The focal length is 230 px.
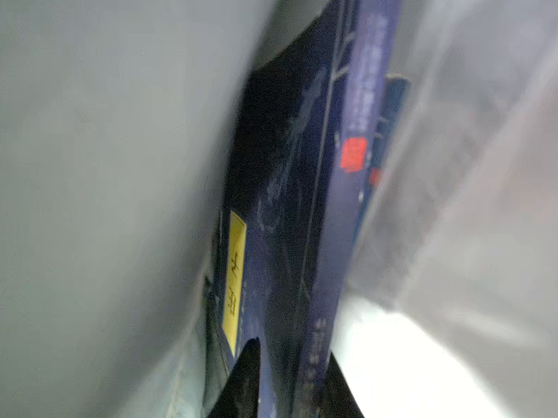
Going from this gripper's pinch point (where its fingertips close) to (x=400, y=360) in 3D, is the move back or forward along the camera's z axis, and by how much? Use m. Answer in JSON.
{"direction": "forward", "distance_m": 0.029}

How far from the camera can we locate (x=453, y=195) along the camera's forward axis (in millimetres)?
103

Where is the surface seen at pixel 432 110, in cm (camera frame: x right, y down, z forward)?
(7.2, -4.3, 10.9)

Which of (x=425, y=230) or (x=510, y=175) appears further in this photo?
(x=425, y=230)

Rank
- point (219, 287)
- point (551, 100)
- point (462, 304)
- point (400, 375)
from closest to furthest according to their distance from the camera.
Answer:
1. point (551, 100)
2. point (462, 304)
3. point (400, 375)
4. point (219, 287)

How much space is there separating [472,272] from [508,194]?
0.107 feet

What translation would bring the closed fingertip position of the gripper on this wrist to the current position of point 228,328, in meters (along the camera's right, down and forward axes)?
(-0.031, 0.015, 0.048)

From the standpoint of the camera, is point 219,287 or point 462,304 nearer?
point 462,304

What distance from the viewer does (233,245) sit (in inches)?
5.06

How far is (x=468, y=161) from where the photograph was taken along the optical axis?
0.322 ft

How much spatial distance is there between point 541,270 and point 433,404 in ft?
0.245

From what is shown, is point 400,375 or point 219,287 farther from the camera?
point 219,287

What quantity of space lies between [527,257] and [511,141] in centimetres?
4.1

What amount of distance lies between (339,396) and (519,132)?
0.106 m

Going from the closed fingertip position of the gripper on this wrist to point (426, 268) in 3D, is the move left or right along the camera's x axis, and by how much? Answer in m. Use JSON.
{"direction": "right", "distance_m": 0.071}

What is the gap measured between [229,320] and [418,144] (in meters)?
0.135

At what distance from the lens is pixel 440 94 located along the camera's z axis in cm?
10.6

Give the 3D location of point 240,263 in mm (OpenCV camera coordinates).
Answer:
(-19, 26, 117)

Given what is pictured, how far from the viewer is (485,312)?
0.093m

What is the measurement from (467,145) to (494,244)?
3.9 cm

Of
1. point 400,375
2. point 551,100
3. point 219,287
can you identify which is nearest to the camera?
point 551,100

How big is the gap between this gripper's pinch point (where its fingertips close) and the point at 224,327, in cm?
7.0

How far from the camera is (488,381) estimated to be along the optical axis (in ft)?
0.300

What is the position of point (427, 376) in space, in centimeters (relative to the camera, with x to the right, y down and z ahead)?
(7.2, 7.6, 11.1)

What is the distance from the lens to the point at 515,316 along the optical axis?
0.280ft

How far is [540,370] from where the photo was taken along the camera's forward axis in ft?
0.262

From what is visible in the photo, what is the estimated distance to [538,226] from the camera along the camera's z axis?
0.081 metres
